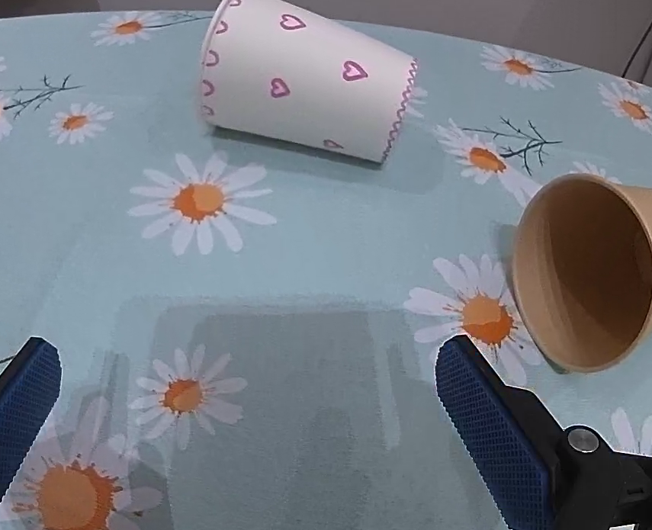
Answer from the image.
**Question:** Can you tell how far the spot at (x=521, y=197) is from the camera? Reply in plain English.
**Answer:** The depth of the spot at (x=521, y=197) is 0.223 meters.

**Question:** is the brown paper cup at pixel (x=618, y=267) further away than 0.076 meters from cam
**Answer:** yep

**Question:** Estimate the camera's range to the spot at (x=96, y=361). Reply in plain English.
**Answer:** The depth of the spot at (x=96, y=361) is 0.151 meters.

